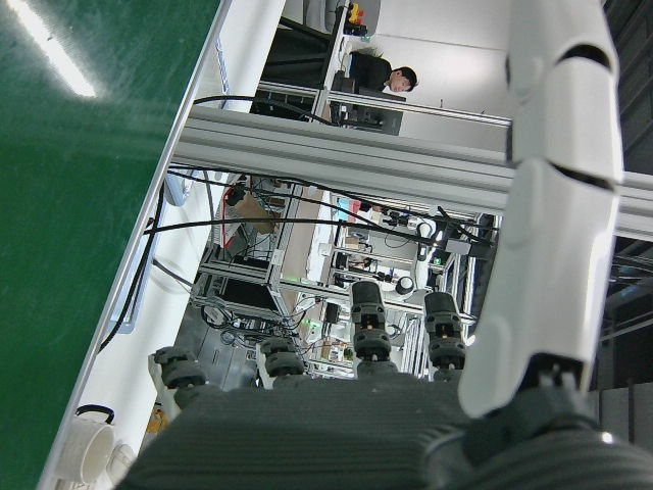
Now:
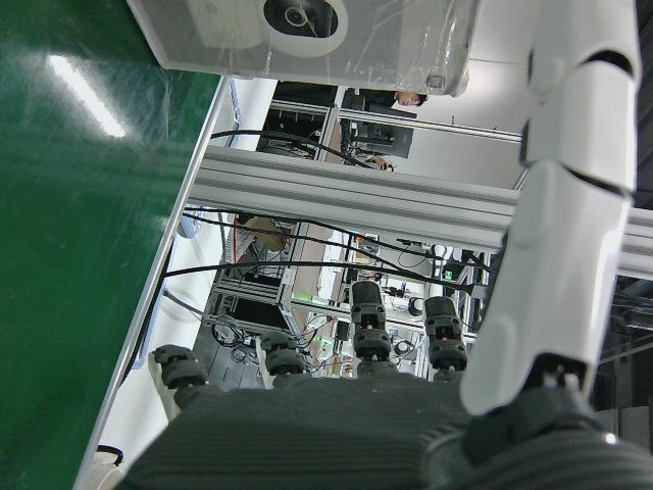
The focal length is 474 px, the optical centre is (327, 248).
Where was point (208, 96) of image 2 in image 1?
[196, 48]
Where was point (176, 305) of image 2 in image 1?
[164, 275]
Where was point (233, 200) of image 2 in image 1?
[221, 158]
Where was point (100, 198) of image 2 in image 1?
[97, 125]
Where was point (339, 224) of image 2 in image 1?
[321, 181]
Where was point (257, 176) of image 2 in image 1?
[248, 136]
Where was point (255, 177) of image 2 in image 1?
[241, 136]
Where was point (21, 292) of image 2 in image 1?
[29, 196]
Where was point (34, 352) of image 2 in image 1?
[39, 255]
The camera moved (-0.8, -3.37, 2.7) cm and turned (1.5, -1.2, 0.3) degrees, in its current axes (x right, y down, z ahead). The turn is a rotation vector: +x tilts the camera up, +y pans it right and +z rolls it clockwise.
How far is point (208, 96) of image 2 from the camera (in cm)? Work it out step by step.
In image 1: (196, 48)
Lens distortion: small
Without the rotation = (196, 48) rotated by (-1.5, 1.2, -0.3) degrees = (207, 64)
Shift in y = 64 - 96 = -32 px
Pixels from centre = 64 - 248 = -184 px
Depth = (focal length * move down - pixels from centre * move ahead) / shift = (474 * (-3.37) - (-184) * 2.7) / (-32) = (-1597.38 - (-496.8)) / (-32) = -1100.58 / (-32) = 34.4 cm
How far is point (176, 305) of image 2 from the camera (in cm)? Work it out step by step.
In image 1: (164, 275)
Lens distortion: small
Without the rotation = (164, 275) rotated by (-1.5, 1.2, -0.3) degrees = (175, 288)
Shift in y = 288 - 305 = -17 px
Pixels from centre = 288 - 248 = 40 px
Depth = (focal length * move down - pixels from centre * move ahead) / shift = (474 * (-3.37) - 40 * 2.7) / (-17) = (-1597.38 - 108) / (-17) = -1705.38 / (-17) = 100.3 cm
